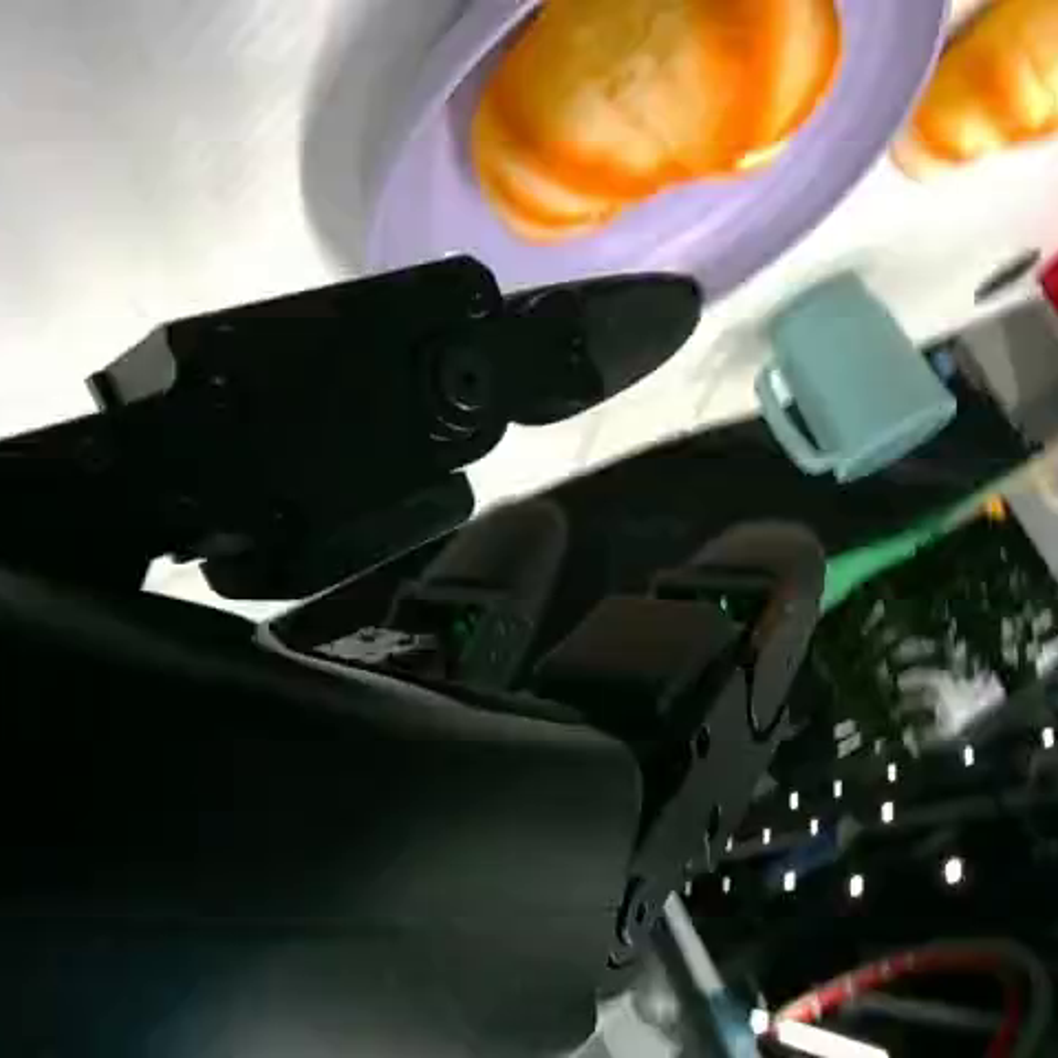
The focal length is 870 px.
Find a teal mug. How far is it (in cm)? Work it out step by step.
Position in the image: (869, 397)
Opposite edges: (775, 433), (905, 335)
Size in pixels = √((905 - 775)² + (433 - 335)²) = 163 px
Real size ≈ 8.8 cm
Depth = focal length × real size / size in pixels = 870 × 8.8 / 163 = 47.0 cm
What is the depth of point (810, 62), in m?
0.214
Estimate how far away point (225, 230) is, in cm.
22.5
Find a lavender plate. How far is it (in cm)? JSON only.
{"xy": [724, 230], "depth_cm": 34.4}
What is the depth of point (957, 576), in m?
4.278
